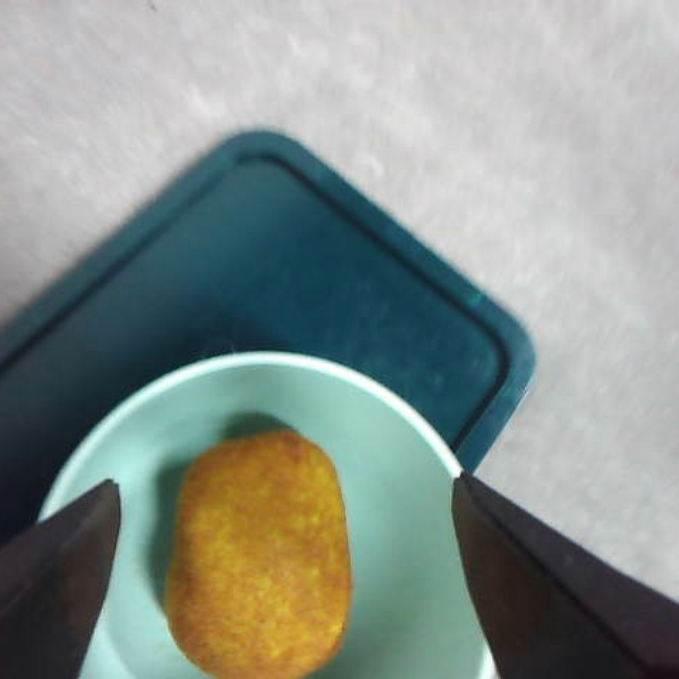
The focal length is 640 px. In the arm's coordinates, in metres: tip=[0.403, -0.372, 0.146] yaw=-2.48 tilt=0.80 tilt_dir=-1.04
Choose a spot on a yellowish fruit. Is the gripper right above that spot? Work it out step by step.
Yellowish fruit: at (260, 553)
Where the gripper would land: (262, 542)
Offset right in the image ~ 0.000 m
Offset up in the image ~ -0.003 m
Image right, in the arm's axes = (cos(yaw), sin(yaw)) = (cos(-2.48), sin(-2.48)) = (-0.789, -0.614)
Image up, in the arm's axes = (-sin(yaw), cos(yaw)) = (0.614, -0.789)
Move = offset right * image right + offset up * image up = 0.000 * (-0.789, -0.614) + (-0.003) * (0.614, -0.789) = (-0.002, 0.002) m
Target = tip + move = (0.403, -0.372) + (-0.002, 0.002) = (0.401, -0.370) m
Length of the move = sqrt((-0.002)**2 + 0.002**2) = 0.003 m
Lined up (within 0.02 m)? 0.003 < 0.02, so yes
